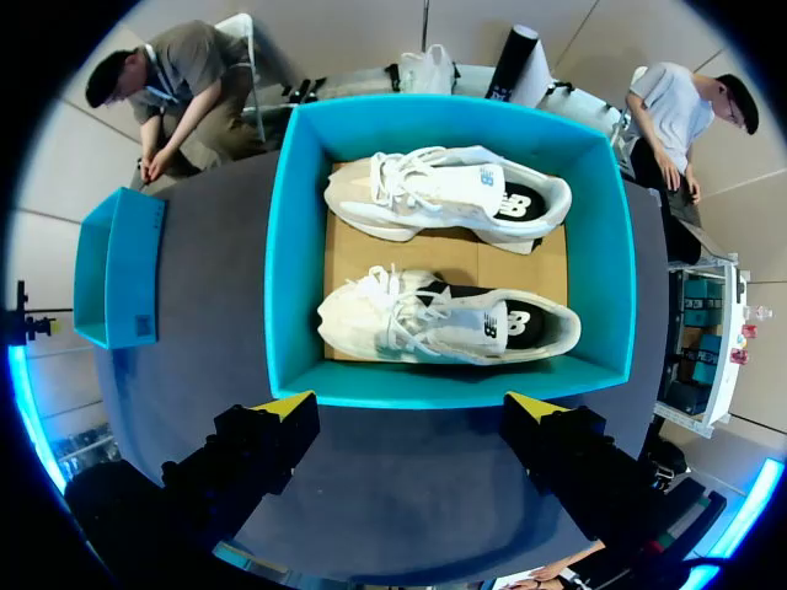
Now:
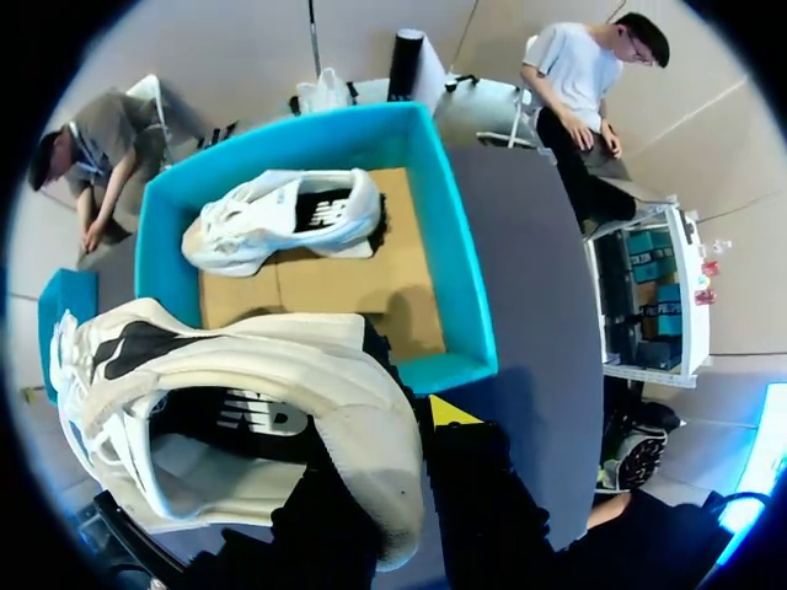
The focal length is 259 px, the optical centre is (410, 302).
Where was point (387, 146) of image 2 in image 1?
[559, 157]
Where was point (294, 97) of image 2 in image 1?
[394, 64]
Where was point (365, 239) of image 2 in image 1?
[535, 239]
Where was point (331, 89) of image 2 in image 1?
[437, 65]
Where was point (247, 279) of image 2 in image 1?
[395, 245]
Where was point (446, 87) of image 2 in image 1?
[547, 90]
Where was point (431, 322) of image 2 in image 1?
hidden
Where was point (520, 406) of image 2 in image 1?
[598, 414]
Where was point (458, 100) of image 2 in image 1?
[552, 104]
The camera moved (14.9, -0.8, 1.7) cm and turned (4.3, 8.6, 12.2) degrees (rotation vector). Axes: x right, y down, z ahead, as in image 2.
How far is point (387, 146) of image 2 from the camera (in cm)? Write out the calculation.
Same point in image 1: (559, 157)
Lens distortion: too large to triangulate
Depth ≈ 30.1 cm
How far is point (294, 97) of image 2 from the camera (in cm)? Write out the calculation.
Same point in image 1: (394, 64)
Lens distortion: too large to triangulate
Depth ≈ 104.8 cm
